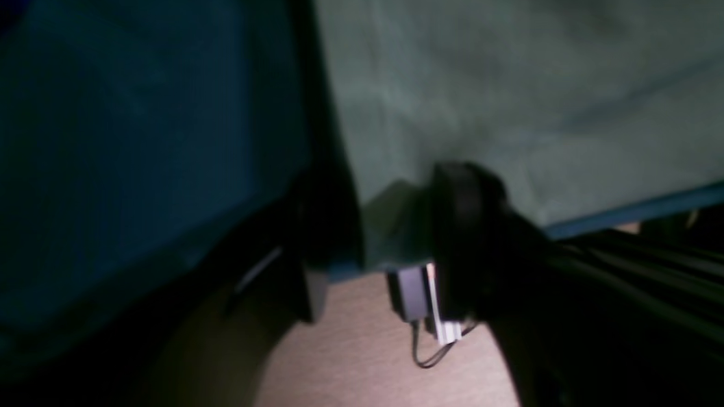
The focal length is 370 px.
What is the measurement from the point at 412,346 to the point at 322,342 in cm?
22.5

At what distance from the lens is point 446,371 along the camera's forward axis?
93.7 centimetres

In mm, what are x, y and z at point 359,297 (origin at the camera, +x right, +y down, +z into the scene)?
(-5, 224, 885)

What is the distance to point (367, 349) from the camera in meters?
0.907

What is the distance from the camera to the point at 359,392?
0.919 m

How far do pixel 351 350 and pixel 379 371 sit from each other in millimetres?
94

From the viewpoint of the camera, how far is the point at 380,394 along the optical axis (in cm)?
92.7

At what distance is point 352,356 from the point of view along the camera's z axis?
0.905 metres

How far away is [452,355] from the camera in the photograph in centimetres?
93.4

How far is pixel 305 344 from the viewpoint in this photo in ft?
2.902

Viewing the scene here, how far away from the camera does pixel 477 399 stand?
0.963 meters

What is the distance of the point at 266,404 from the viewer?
2.939 feet

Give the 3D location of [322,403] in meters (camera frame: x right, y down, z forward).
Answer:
(-0.096, 0.499, 0.913)

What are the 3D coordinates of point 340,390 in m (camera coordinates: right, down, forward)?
(-0.053, 0.467, 0.913)
